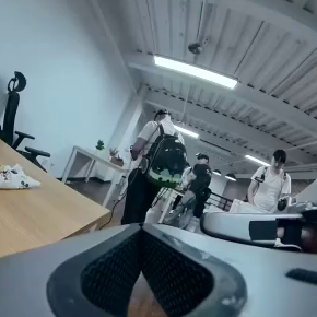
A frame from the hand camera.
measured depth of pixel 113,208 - 9.3ft.
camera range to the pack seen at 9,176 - 1.2ft.
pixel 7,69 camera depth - 3.5ft.
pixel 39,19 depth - 3.6ft.
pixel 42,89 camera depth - 5.2ft.
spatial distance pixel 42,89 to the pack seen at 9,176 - 6.0ft.
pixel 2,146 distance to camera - 2.0ft.
